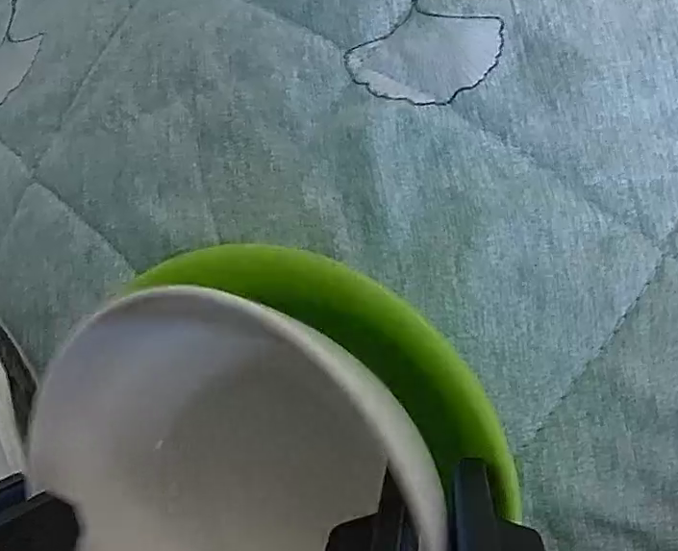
- farther from lens, the point at (307, 284) or the point at (171, 288): point at (307, 284)
- estimated depth of the white bowl at (208, 449) (cm): 15.1
- the point at (112, 510) distance from lens (cm): 14.8
- estimated depth of the point at (542, 87) (cm): 16.2
- the point at (435, 160) depth estimate (cm): 17.0
